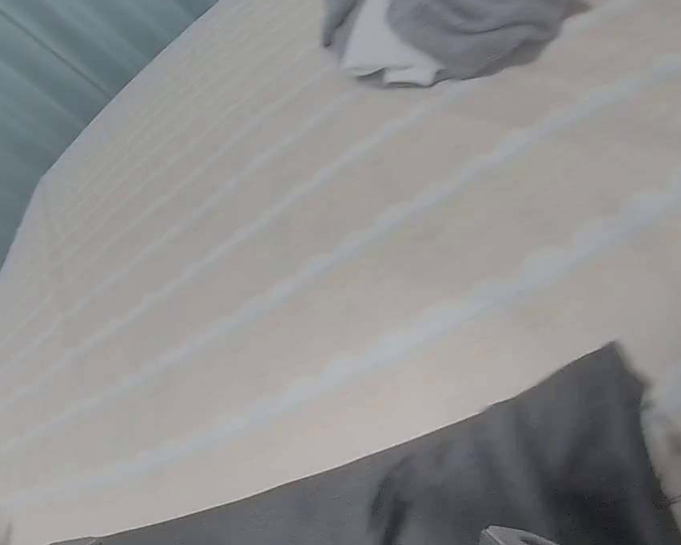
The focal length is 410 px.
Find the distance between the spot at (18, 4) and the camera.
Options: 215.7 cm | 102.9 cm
102.9 cm
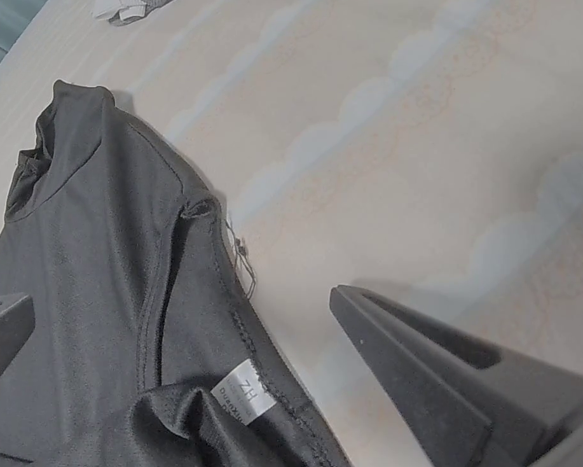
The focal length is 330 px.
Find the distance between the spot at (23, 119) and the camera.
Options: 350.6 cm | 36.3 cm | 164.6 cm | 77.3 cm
36.3 cm
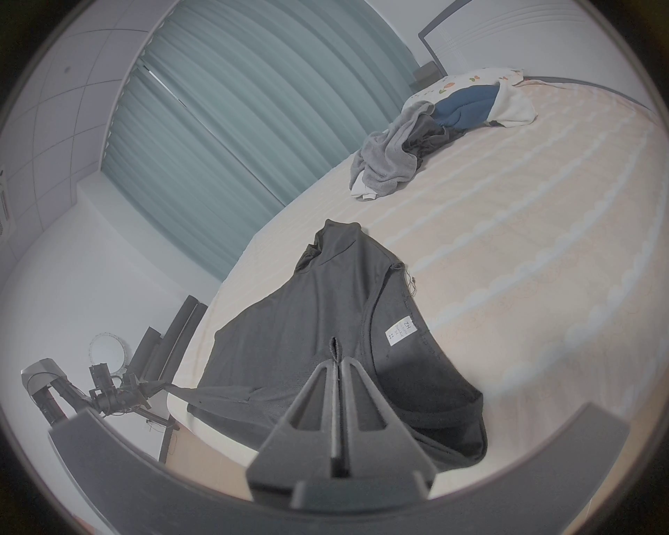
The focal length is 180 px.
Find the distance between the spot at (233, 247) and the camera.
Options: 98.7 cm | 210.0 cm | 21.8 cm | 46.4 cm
210.0 cm
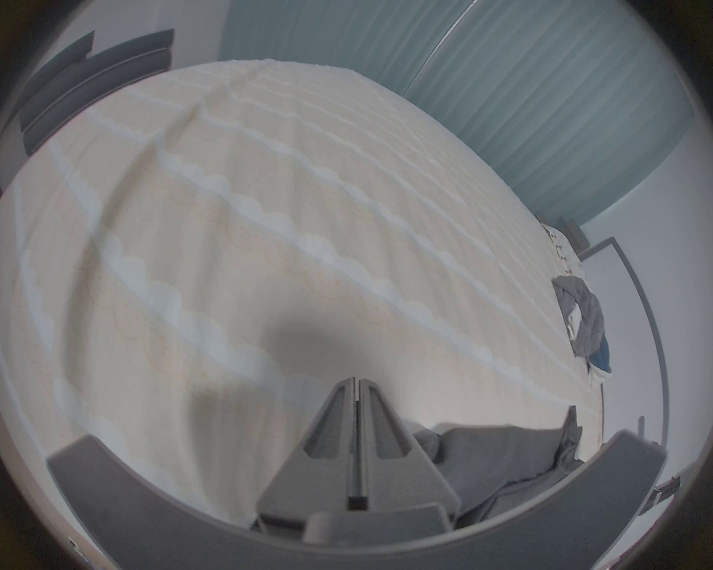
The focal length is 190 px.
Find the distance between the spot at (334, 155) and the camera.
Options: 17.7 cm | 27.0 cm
17.7 cm
